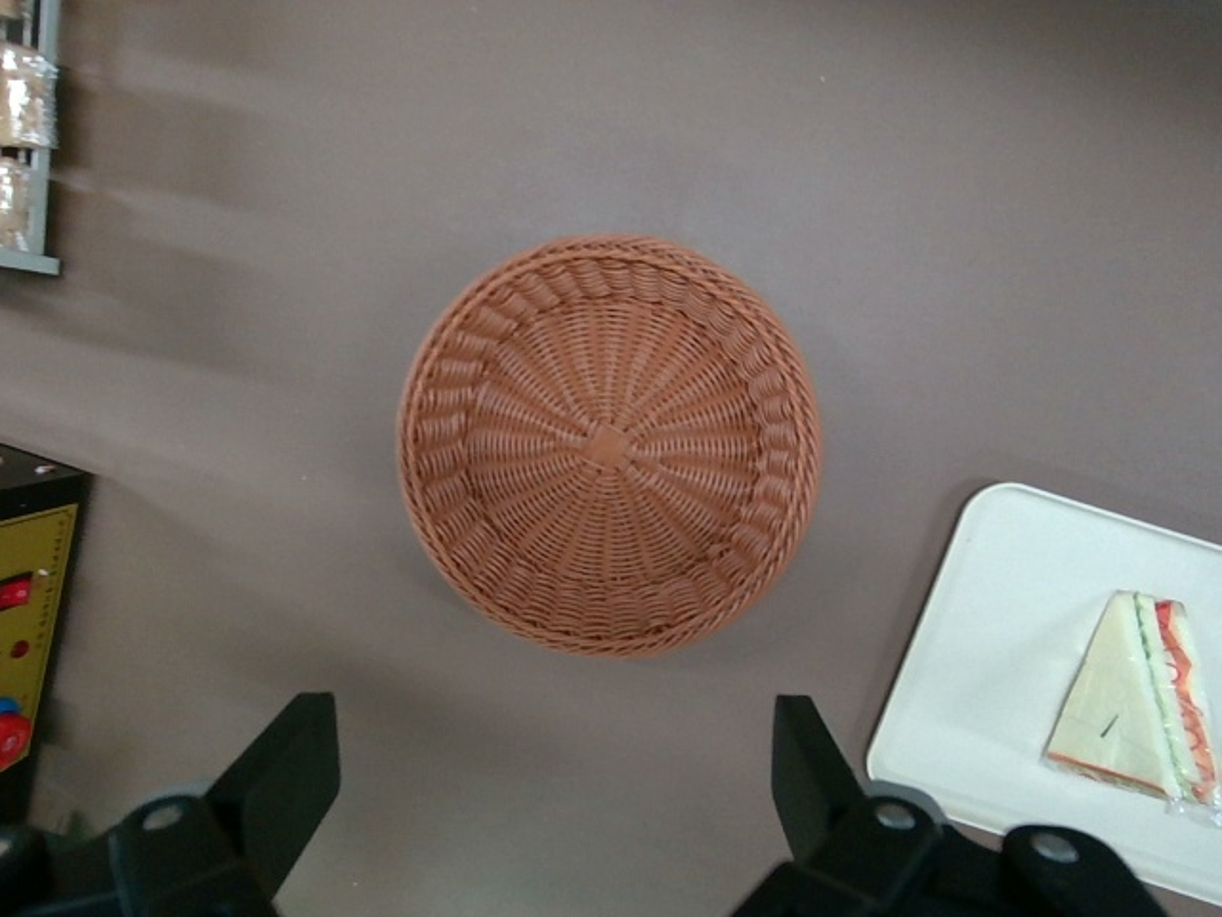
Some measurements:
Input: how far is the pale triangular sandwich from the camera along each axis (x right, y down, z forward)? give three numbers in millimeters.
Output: (347, 176, 495)
